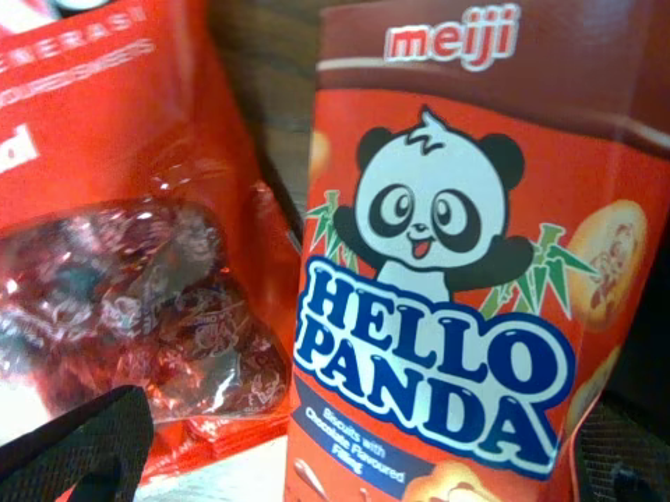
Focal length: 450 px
Check whether the point at x=60, y=469 lies at a greater depth than the point at x=210, y=56.
no
How do the point at x=645, y=398 and the point at x=284, y=289 compare, which is closer to the camera?
the point at x=645, y=398
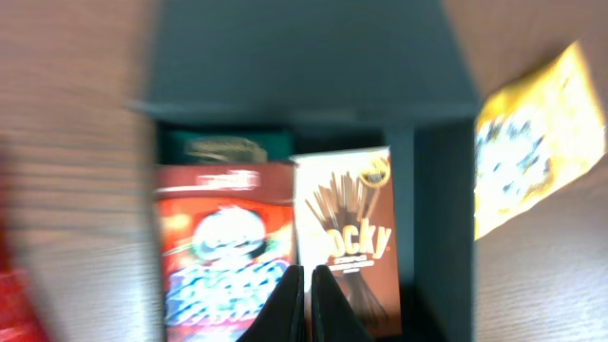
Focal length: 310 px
Check whether the point at x=172, y=156 lies at a greater depth than the point at x=495, y=70.
no
How do the point at x=249, y=71 and the point at x=59, y=196 compare, which is closer to the camera?
the point at x=249, y=71
